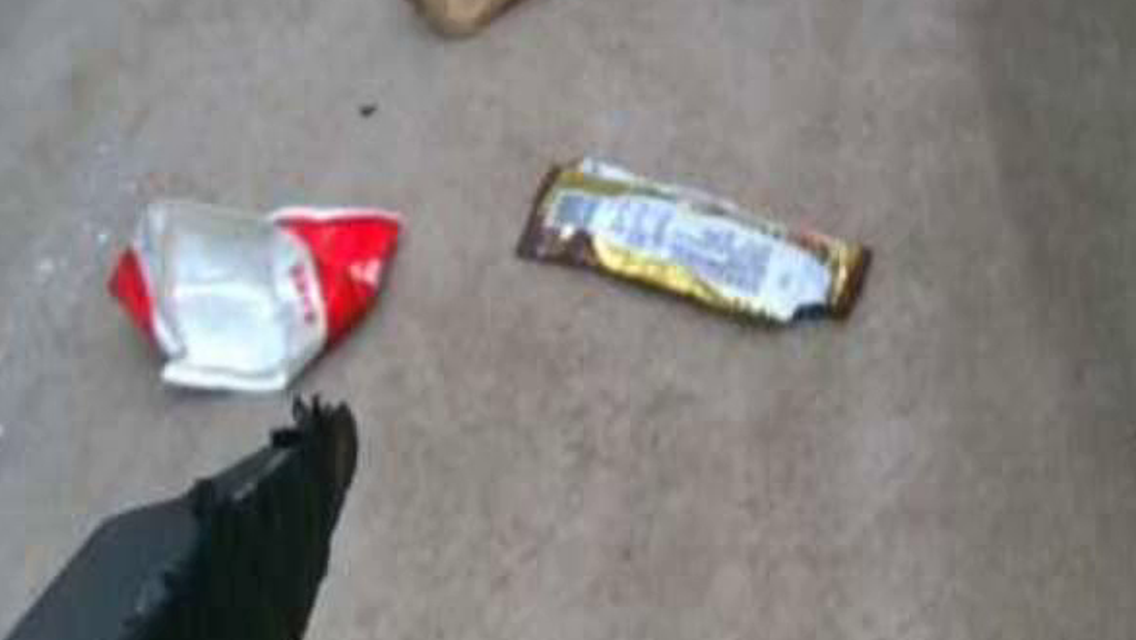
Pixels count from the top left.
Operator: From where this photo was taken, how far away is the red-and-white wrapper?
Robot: 21.0 in
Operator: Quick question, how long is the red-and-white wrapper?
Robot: 5.8 in
